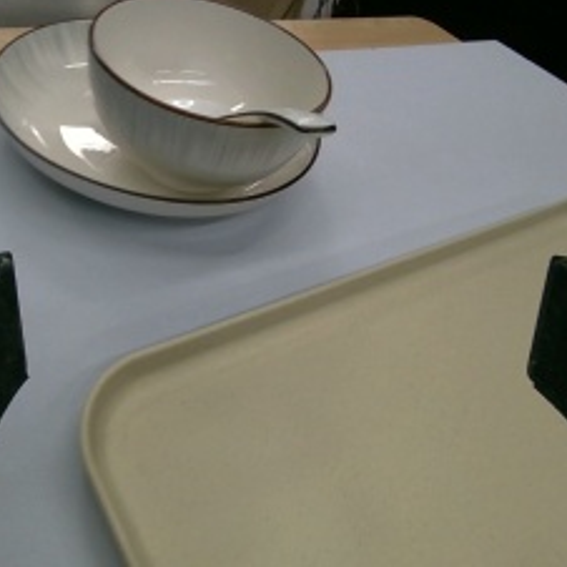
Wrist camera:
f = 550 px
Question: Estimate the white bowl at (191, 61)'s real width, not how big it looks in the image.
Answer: Close to 10.9 centimeters.

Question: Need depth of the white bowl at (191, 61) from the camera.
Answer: Depth: 29.5 centimeters.

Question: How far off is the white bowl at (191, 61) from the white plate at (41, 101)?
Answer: It comes to 8.6 centimeters.

